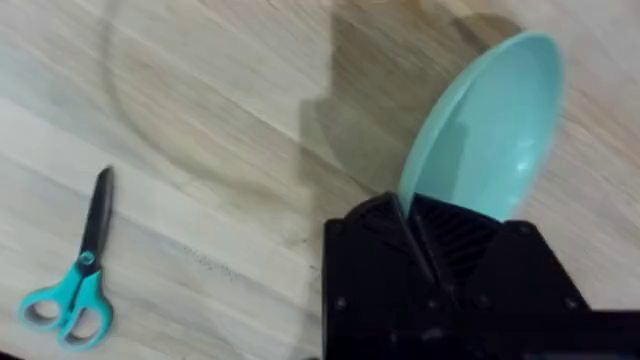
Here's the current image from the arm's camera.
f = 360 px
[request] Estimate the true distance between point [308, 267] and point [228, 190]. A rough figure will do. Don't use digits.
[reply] four inches
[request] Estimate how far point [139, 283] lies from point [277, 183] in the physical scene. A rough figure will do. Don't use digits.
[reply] seven inches
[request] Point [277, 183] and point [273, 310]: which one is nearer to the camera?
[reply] point [277, 183]
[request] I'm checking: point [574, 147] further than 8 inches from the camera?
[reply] yep
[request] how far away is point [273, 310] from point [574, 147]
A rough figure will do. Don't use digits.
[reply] twelve inches
